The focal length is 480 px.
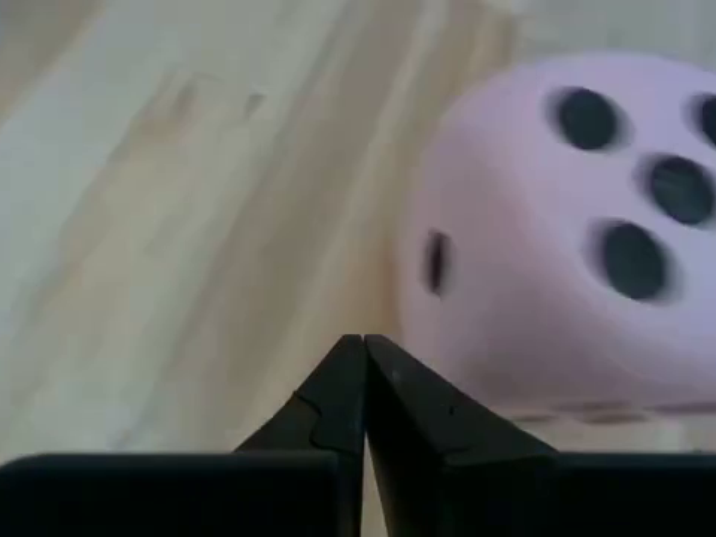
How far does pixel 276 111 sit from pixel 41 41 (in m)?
0.102

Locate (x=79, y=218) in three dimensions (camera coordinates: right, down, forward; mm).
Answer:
(-96, -17, 160)

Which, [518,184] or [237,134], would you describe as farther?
[237,134]

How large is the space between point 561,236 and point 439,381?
0.115 ft

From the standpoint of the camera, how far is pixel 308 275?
0.544 feet

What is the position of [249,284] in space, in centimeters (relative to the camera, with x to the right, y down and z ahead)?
(-3.7, 0.5, 16.1)

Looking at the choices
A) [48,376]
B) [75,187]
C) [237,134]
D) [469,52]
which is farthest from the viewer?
[469,52]

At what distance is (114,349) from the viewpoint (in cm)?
14.5

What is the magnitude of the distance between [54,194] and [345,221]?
0.103m

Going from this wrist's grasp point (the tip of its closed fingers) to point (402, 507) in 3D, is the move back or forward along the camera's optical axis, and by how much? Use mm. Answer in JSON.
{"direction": "back", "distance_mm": 35}

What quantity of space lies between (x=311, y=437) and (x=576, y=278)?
0.055 meters

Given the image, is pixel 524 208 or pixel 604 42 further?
pixel 604 42

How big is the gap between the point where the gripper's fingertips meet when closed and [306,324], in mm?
52

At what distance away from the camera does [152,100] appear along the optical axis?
18.5cm

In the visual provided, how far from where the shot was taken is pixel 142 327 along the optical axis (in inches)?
5.87

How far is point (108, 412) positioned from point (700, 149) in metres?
0.163

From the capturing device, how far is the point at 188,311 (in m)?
0.154

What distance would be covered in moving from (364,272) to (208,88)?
0.099 meters

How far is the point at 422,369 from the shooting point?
0.087 m

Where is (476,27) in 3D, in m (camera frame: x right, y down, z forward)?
(0.055, -0.113, 0.231)

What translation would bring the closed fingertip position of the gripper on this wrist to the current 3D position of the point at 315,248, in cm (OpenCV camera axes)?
(-1.8, -2.7, 6.1)

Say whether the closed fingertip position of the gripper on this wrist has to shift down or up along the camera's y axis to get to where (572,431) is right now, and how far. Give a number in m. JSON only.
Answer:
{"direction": "down", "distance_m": 0.032}

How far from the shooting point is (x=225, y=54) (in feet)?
0.658

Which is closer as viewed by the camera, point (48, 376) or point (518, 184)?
point (518, 184)

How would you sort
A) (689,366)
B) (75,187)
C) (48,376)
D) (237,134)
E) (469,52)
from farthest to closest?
(469,52) → (237,134) → (75,187) → (48,376) → (689,366)

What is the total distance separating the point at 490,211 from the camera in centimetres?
9.9

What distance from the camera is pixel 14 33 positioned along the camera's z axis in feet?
0.615
